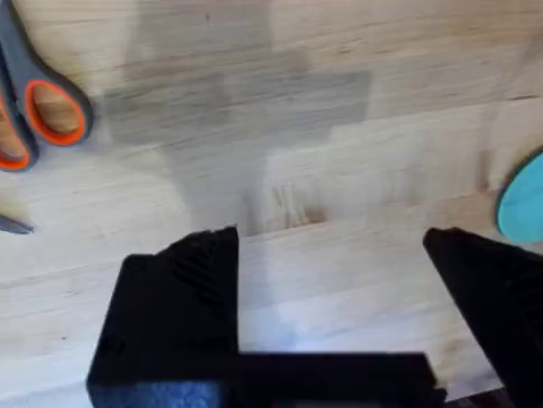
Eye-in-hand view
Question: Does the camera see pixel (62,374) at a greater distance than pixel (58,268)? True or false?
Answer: true

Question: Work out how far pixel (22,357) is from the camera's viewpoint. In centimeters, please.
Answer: about 35.9 cm

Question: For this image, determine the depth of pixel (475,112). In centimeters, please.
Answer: about 36.2 cm

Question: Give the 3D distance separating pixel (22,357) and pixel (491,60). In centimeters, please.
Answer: about 47.5 cm

